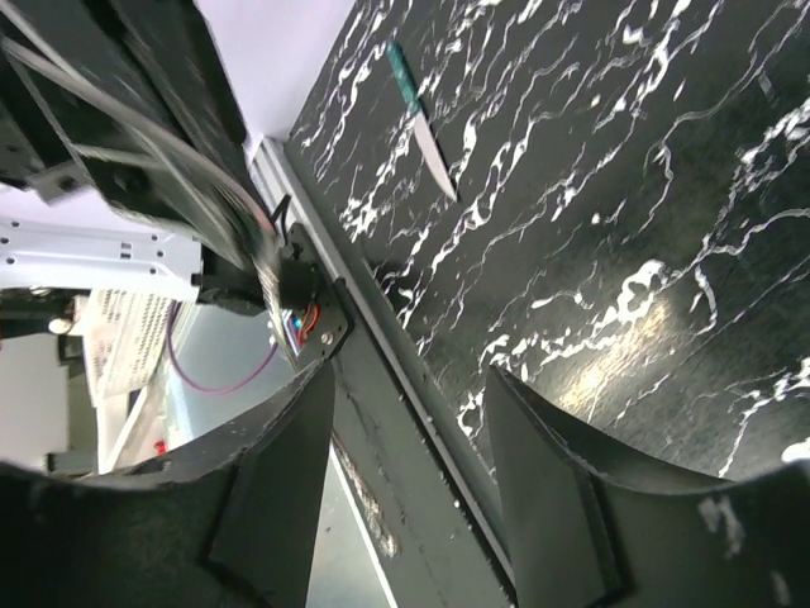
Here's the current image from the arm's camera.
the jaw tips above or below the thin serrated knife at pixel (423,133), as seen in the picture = below
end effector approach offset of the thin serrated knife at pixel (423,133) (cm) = 38
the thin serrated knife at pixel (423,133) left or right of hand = right
